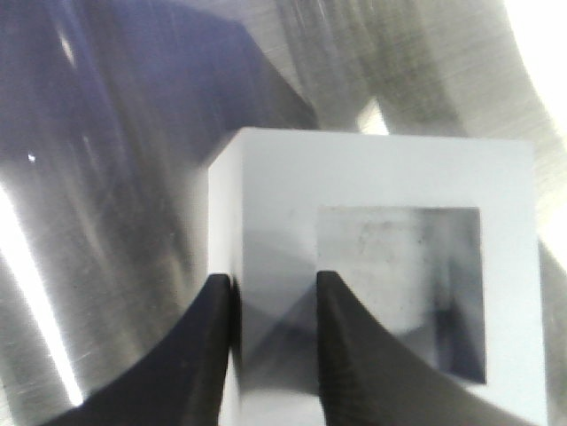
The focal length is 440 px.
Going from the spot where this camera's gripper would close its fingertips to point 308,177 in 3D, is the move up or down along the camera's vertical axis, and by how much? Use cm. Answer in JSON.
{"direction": "up", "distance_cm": 3.5}

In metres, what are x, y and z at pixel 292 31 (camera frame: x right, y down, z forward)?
(0.008, -0.077, 0.209)

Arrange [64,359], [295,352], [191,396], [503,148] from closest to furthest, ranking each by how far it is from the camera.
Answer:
[191,396]
[295,352]
[503,148]
[64,359]

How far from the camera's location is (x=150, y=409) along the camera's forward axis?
0.204 feet

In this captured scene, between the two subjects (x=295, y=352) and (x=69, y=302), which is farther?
(x=69, y=302)

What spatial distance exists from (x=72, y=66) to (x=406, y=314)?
0.159 metres

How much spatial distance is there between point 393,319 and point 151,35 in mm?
150

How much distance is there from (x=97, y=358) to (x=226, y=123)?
11.0 cm

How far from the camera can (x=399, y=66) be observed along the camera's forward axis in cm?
22.3

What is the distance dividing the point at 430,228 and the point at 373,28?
124 millimetres

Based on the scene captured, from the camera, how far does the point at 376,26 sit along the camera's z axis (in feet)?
0.728

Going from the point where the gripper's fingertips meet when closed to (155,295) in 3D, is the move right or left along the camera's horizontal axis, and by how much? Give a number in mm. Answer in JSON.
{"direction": "left", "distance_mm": 51}

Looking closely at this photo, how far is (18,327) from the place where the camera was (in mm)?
168

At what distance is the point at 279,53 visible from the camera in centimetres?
20.7

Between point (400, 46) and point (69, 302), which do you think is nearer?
point (69, 302)

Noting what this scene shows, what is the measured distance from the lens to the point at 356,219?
132mm

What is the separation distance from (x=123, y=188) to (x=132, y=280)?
3.8 cm

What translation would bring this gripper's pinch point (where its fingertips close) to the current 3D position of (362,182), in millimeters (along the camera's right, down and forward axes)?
(24, -33, 4)

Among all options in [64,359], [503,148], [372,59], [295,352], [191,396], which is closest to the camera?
[191,396]

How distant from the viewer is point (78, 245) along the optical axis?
0.176 meters

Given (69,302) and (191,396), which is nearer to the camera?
(191,396)

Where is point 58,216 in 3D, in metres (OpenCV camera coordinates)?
(-0.087, 0.009, 0.176)

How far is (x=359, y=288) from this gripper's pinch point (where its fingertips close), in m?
0.027

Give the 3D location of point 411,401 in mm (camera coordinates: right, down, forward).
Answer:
(20, 30, 65)

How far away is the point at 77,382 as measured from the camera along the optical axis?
0.562ft

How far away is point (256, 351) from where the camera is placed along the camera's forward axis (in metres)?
0.109
